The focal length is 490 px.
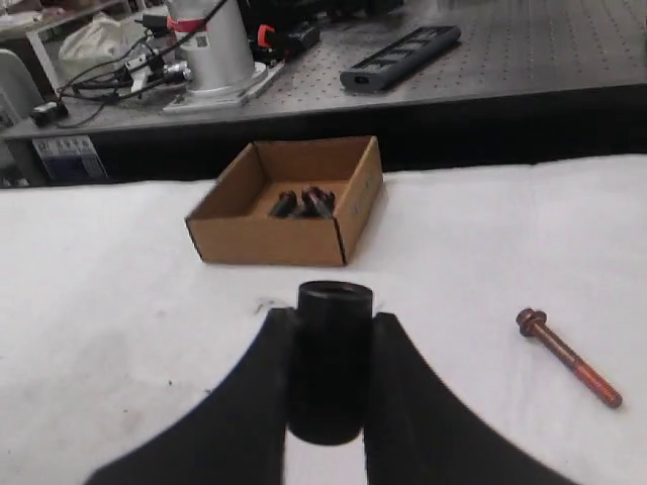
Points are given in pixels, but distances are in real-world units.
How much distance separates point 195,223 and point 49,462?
15.25 inches

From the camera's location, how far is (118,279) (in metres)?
0.492

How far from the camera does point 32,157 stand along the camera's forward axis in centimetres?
79.2

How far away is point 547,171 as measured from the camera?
1.581 feet

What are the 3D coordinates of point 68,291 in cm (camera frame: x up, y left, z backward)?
(-7.2, 25.7, -49.5)

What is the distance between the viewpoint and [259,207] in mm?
546

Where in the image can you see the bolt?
[566, 356]

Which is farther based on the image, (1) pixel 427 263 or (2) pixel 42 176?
(2) pixel 42 176

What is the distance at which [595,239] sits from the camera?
38.5cm

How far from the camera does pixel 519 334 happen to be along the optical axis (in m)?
0.111

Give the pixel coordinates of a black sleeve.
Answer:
(331, 363)

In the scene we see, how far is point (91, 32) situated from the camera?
2.696 metres

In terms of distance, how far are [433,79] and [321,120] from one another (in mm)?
143

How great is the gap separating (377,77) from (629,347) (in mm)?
408

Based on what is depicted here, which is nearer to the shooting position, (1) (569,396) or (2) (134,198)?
(1) (569,396)

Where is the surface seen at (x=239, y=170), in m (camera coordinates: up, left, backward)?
(0.054, 0.096, -0.543)

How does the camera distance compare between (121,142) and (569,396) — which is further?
(121,142)

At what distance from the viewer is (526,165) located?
50.4 cm

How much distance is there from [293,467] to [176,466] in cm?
24.1
